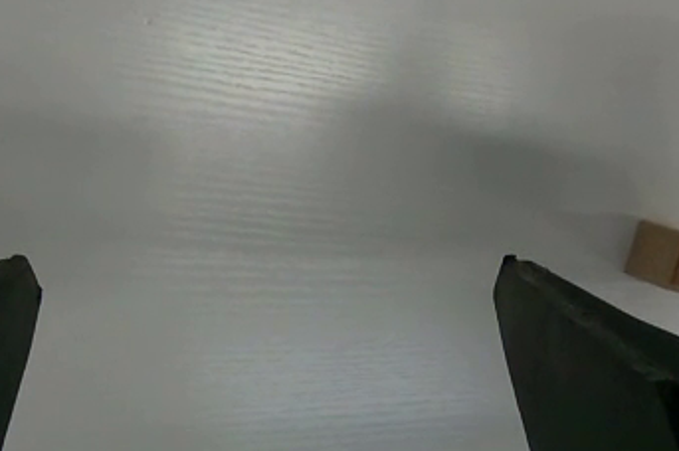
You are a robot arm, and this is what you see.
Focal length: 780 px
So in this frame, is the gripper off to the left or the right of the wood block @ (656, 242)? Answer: left
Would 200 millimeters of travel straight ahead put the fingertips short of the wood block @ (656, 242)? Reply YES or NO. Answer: NO
